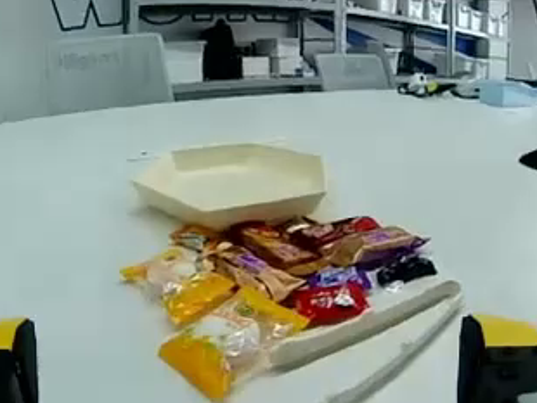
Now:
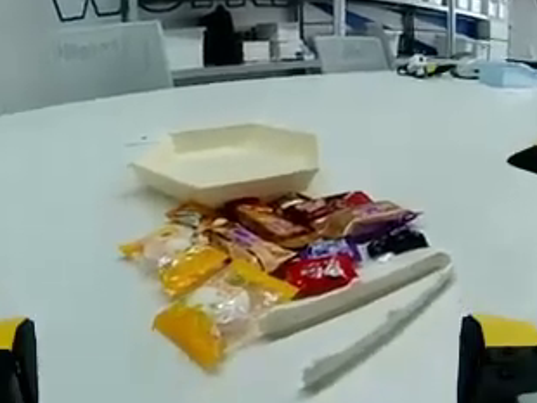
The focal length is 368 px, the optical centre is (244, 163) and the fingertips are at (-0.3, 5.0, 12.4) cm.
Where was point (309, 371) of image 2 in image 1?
out of view
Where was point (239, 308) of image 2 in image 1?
[250, 340]
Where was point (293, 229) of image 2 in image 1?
[301, 254]
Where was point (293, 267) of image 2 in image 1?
[302, 295]
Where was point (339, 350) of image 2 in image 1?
[352, 384]
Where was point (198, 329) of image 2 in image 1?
[206, 362]
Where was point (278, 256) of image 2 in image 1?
[286, 284]
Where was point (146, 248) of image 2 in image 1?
[149, 272]
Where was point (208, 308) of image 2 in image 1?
[217, 340]
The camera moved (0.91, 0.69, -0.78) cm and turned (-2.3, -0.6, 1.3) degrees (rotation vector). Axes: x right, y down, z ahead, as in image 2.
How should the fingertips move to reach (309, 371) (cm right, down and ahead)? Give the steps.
In image 1: out of view, so can't triangulate
Depth by eye ~ 15.4 cm
Right of the camera ~ 3.1 cm
Down from the camera ~ 10.0 cm
From the fingertips = (right, down, depth) - fingertips = (3.1, 10.0, 15.4) - (-0.3, 5.0, 12.4) = (3.4, 5.0, 3.0) cm
Between the fingers? no
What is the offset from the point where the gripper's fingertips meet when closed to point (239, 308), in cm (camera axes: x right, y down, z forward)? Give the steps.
In image 1: (250, 340)
Lens distortion: significant, but it mostly cancels in the depth
With the camera's turn undone = (250, 340) rotated by (2.3, 0.6, -1.3) degrees = (257, 322)
Shift in x = 257 - 239 = 18 px
Pixels from centre = 257 - 244 = 13 px
Depth = (focal length * move right - pixels from centre * move ahead) / shift = (368 * 0.91 - 13 * (-0.78)) / 18 = (334.88 - (-10.14)) / 18 = 345.02 / 18 = 19.2 cm
Right of the camera ~ -0.3 cm
Down from the camera ~ 8.0 cm
From the fingertips = (right, down, depth) - fingertips = (-0.3, 8.0, 19.2) - (-0.3, 5.0, 12.4) = (0.0, 3.0, 6.8) cm
Between the fingers? no
